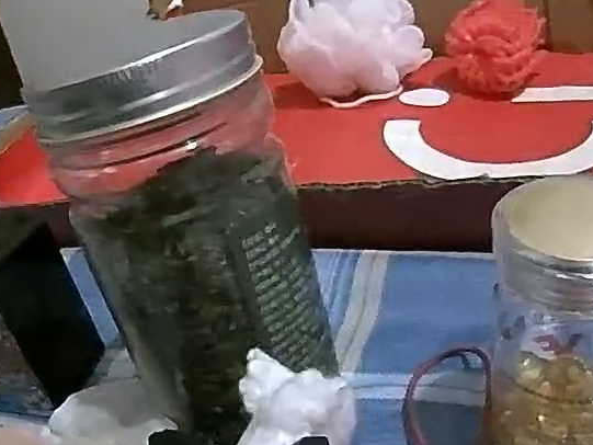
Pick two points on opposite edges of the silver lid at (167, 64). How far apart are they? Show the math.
Real size: about 5.1 cm
Endpoints: (30, 110), (252, 37)
Size in pixels = sqrt((252 - 30)^2 + (110 - 37)^2) = 234 px
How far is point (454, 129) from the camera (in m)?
0.352
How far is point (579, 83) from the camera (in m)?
0.370
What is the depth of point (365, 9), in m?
0.380
